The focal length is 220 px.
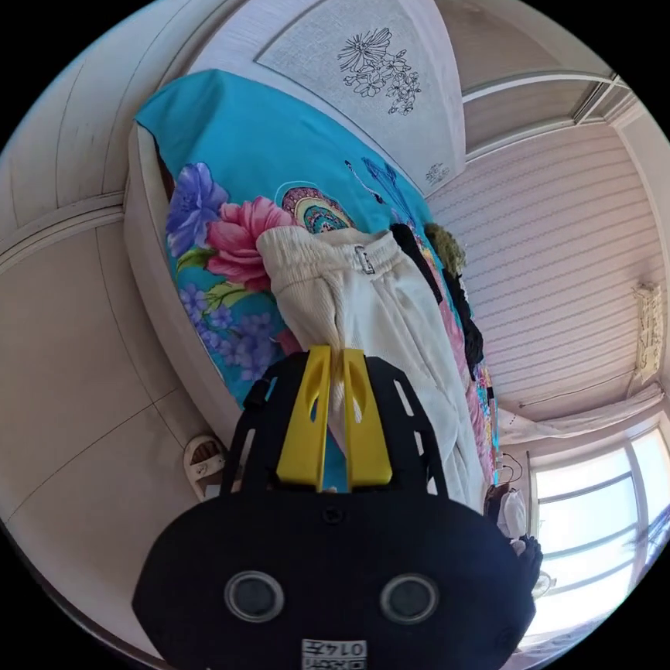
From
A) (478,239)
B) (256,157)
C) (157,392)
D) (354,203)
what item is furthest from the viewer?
(478,239)

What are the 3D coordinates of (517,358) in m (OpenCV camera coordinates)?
(1.889, 0.227, 1.766)

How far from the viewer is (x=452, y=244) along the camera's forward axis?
1242 millimetres

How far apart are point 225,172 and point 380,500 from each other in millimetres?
306

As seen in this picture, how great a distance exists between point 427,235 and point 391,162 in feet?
1.50

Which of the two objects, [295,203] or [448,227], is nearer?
[295,203]

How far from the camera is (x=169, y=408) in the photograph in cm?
52.5

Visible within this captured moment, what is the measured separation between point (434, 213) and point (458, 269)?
867 mm

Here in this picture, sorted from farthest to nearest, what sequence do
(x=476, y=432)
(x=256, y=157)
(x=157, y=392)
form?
1. (x=476, y=432)
2. (x=157, y=392)
3. (x=256, y=157)

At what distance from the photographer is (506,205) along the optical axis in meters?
1.35

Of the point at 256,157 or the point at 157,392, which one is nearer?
the point at 256,157

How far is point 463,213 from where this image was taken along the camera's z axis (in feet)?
5.26

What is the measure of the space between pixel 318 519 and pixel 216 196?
26.3 centimetres

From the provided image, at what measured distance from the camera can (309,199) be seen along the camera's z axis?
11.48 inches

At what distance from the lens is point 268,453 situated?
64 mm

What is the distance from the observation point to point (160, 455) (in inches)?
17.85

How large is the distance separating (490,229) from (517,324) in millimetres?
946

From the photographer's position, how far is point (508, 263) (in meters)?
1.54

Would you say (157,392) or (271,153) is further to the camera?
(157,392)

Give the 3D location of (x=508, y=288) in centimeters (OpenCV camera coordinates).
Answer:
(162.0, -44.9, 162.0)

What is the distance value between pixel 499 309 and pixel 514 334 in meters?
0.30

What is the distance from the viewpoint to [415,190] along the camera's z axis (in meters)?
1.34

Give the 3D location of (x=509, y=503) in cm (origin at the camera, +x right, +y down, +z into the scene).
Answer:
(80.6, 77.5, 60.9)
